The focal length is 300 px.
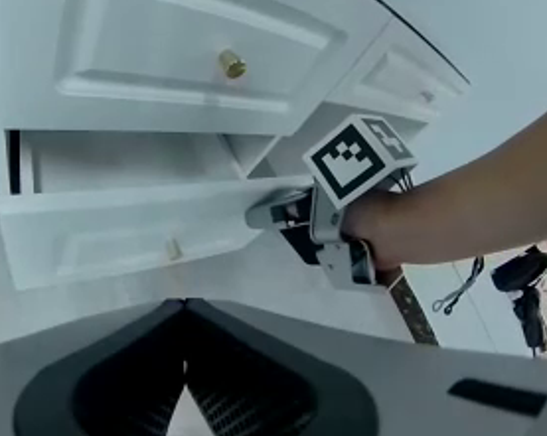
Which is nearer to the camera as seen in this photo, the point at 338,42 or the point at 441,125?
the point at 338,42

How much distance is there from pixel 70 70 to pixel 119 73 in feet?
0.136

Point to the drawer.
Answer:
[115,231]

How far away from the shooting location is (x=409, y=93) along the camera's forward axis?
547mm

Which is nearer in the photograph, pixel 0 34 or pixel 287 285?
pixel 0 34

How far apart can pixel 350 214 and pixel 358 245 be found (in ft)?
0.109

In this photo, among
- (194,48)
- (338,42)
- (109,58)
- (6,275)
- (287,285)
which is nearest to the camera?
(109,58)

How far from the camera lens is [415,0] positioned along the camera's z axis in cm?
78.1

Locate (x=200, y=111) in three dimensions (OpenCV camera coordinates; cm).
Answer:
(-7.4, -11.2, 29.3)

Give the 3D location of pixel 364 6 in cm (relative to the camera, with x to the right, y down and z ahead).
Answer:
(10.7, -21.1, 27.1)

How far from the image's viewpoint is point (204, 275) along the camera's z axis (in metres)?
0.872

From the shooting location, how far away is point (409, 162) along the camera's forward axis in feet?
0.924

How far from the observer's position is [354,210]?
0.969ft

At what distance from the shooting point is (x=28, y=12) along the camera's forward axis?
0.378 ft

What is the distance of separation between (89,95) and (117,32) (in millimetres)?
63

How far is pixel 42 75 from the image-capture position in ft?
0.523

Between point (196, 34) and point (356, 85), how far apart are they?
283 millimetres

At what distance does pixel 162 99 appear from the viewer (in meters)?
0.251
